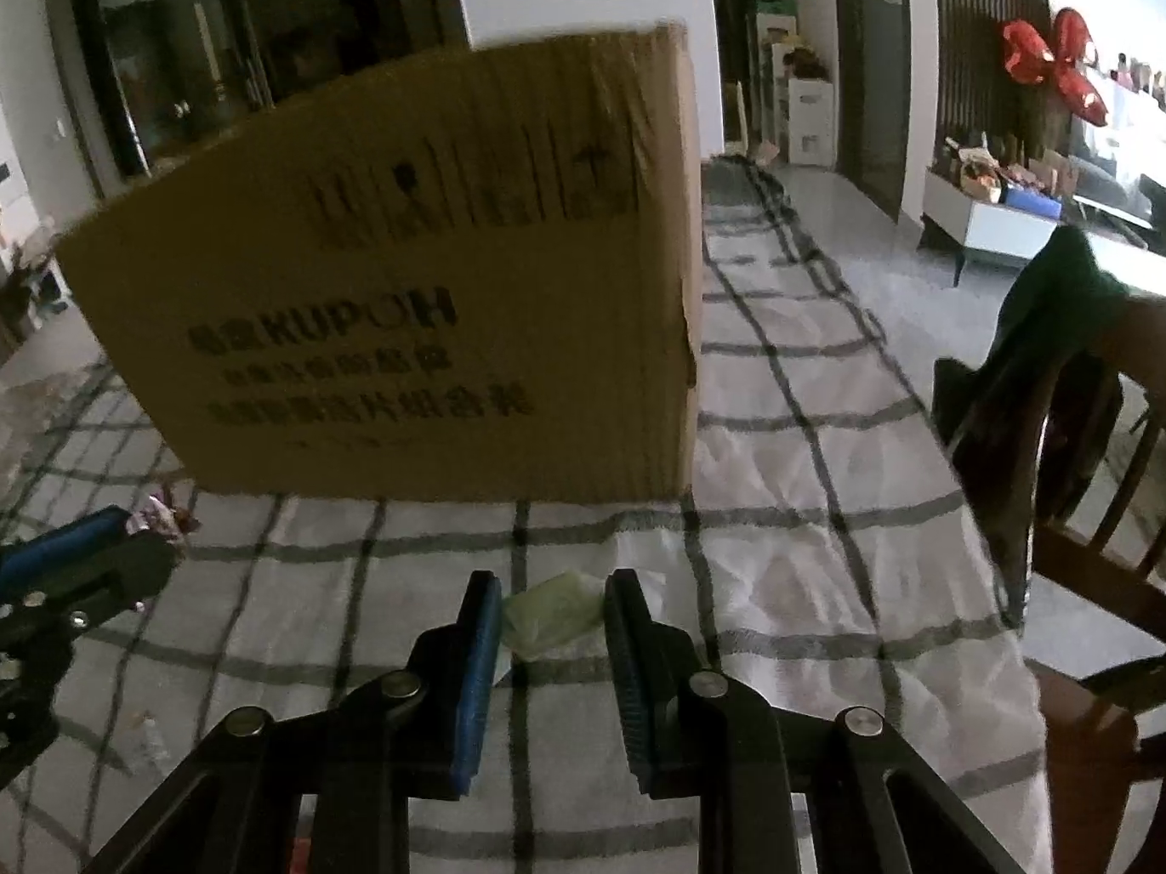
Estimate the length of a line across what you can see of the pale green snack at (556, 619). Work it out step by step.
Real span ≈ 1.5 cm
Edge pixels: (539, 583), (567, 642)
Apparent span = √((567 - 539)² + (642 - 583)²) = 65 px
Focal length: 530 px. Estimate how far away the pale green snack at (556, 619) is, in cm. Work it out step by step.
Depth = focal length · real span / apparent span = 530 · 1.5 / 65 = 12.2 cm
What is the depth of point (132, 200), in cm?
10.9
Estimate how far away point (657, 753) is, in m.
0.066
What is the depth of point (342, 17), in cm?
115.3
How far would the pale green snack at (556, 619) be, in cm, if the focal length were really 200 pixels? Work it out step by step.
Depth = focal length · real span / apparent span = 200 · 1.5 / 65 = 4.6 cm
